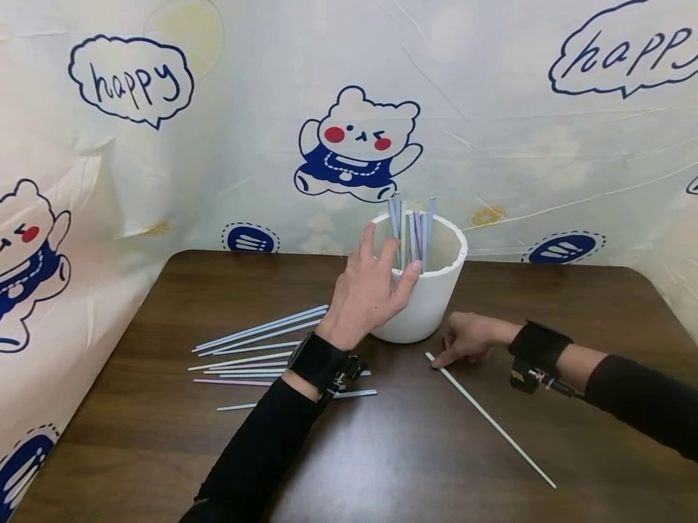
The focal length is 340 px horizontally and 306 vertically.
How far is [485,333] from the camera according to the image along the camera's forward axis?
0.47m

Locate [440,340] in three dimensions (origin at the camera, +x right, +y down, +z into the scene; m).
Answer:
(0.158, 0.153, 0.594)

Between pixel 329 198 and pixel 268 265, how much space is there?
0.823 ft

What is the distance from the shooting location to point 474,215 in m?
0.63

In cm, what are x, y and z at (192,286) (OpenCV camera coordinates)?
(-33.1, 6.0, 70.9)

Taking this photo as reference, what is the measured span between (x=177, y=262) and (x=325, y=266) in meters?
0.33

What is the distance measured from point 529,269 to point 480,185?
0.31m

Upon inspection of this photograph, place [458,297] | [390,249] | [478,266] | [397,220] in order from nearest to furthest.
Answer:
[390,249] → [397,220] → [458,297] → [478,266]

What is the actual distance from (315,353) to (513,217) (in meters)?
0.47

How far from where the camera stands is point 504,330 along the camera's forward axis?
457 millimetres

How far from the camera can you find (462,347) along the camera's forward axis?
51.1 centimetres

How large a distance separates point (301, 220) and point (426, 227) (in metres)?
0.26

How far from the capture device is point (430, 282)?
466 mm

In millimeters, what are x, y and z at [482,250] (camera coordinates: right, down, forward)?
(269, -25, 690)

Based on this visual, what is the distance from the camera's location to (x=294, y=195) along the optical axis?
615mm

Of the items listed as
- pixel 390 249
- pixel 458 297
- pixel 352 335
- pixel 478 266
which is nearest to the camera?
pixel 352 335

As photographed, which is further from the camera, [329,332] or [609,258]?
[609,258]

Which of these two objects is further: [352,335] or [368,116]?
[368,116]

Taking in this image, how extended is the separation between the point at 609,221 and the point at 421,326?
41.3cm

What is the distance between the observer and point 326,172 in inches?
22.16

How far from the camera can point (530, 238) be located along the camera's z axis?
684mm

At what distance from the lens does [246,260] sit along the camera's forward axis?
2.513ft

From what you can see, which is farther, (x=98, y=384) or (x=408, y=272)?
(x=98, y=384)
